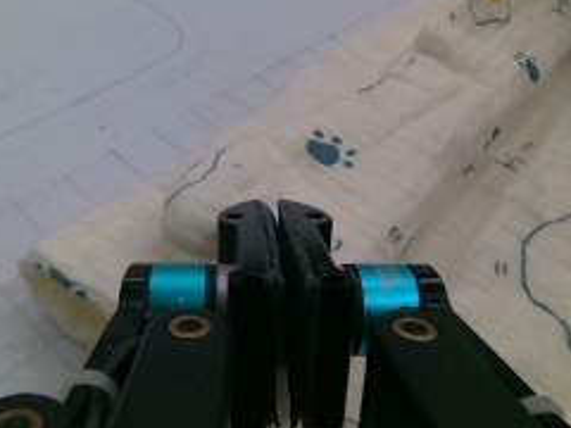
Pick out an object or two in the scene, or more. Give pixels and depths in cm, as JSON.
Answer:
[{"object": "cloth", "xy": [429, 115], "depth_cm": 19.0}]

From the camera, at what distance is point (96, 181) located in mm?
170

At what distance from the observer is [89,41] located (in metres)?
0.226

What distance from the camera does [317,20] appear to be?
0.911 feet

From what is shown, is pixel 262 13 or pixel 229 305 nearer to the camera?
pixel 229 305

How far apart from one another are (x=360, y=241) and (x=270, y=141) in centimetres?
4.5

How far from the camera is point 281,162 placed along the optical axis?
0.494 ft

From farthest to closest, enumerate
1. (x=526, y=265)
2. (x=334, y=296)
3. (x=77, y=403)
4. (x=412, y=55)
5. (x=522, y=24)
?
(x=522, y=24) → (x=412, y=55) → (x=526, y=265) → (x=334, y=296) → (x=77, y=403)

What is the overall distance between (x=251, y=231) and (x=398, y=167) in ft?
0.276

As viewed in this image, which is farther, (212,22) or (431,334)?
(212,22)

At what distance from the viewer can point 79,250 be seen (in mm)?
118

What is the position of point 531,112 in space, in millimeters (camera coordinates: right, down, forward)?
(112, -46, 253)

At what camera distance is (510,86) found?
21.4cm

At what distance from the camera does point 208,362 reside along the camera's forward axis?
0.208 feet

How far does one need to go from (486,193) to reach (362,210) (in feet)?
0.275

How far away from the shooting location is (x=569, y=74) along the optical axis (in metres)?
0.285

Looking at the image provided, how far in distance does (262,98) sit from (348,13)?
101mm

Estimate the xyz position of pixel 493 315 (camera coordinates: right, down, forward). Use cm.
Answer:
(6.3, 3.1, 16.7)
